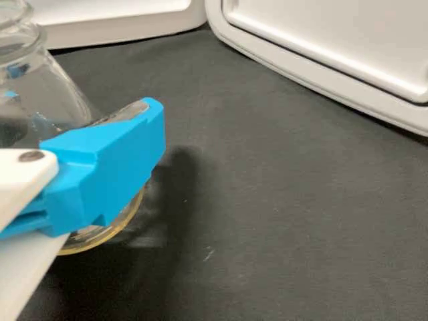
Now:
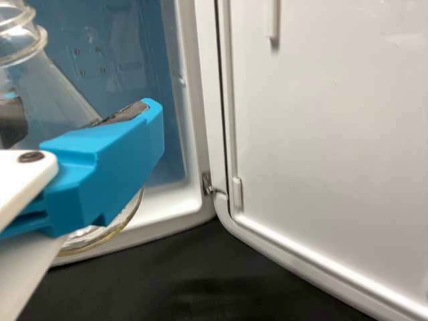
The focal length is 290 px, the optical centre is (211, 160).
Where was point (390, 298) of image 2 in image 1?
[386, 83]
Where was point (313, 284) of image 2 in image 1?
[304, 85]
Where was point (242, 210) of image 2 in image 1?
[237, 4]
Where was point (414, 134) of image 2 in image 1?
out of view
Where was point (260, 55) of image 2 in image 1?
out of view
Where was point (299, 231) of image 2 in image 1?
[301, 19]
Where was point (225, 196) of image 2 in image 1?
out of view
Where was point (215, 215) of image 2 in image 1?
[204, 20]
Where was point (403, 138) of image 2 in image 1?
out of view
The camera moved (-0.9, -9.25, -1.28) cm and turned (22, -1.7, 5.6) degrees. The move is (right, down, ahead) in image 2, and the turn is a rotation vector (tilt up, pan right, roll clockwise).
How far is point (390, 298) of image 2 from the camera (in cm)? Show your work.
Match in image 1: (386, 83)
Lens distortion: small
With the camera's turn undone = (386, 83) rotated by (-22, 1.7, -5.6) degrees = (388, 179)
Parallax in y = 179 − 298 = -119 px
Pixels from centre = 179 − 160 = 19 px
Depth = (focal length × move down − pixels from centre × move ahead) ÷ parallax = (290 × (-9.25) − 19 × (-1.28)) ÷ (-119) = (-2682.5 − (-24.32)) ÷ (-119) = -2658.18 ÷ (-119) = 22.3 cm
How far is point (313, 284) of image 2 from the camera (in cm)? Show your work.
Match in image 1: (304, 85)
Lens distortion: small
With the camera's turn undone = (304, 85) rotated by (-22, 1.7, -5.6) degrees = (309, 189)
Parallax in y = 189 − 284 = -95 px
Pixels from centre = 189 − 160 = 29 px
Depth = (focal length × move down − pixels from centre × move ahead) ÷ parallax = (290 × (-9.25) − 29 × (-1.28)) ÷ (-95) = (-2682.5 − (-37.12)) ÷ (-95) = -2645.38 ÷ (-95) = 27.8 cm
